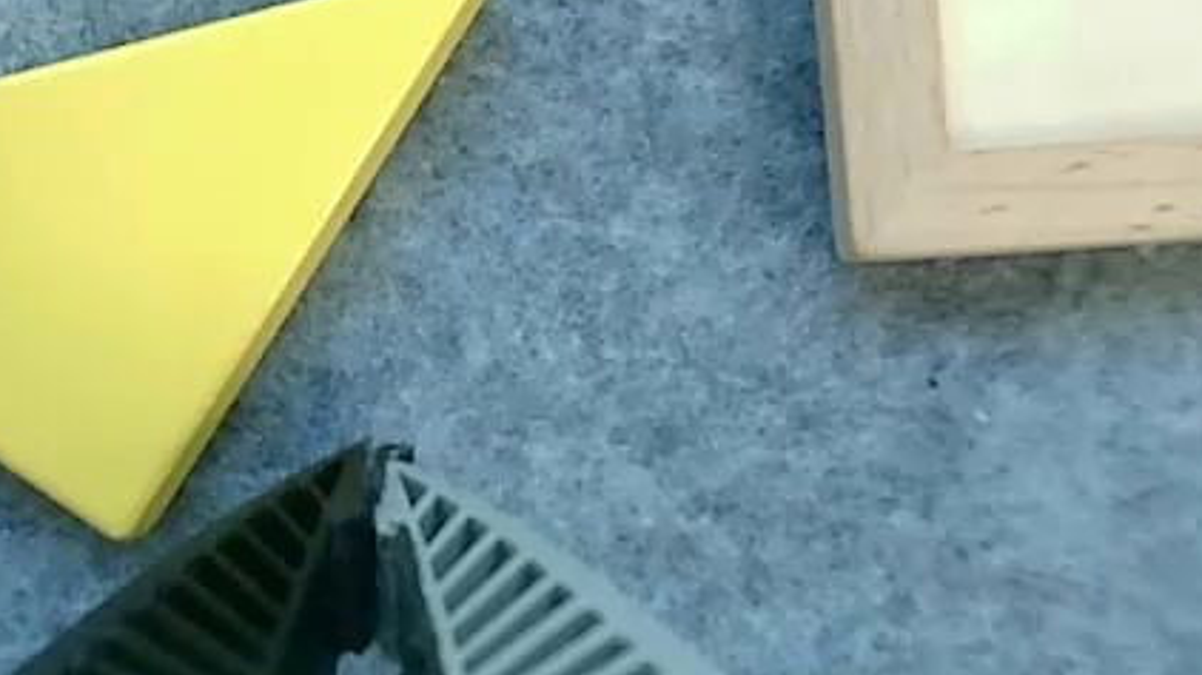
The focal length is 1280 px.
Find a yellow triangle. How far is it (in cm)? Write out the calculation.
Position in the image: (75, 229)
Endpoints: (49, 66), (162, 507)
Apparent span = √((162 - 49)² + (507 - 66)²) = 455 px
True span ≈ 4.4 cm
Depth = focal length · true span / apparent span = 1280 · 4.4 / 455 = 12.4 cm
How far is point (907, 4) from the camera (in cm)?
11.8
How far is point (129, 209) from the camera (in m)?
0.124
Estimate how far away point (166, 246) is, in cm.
12.3
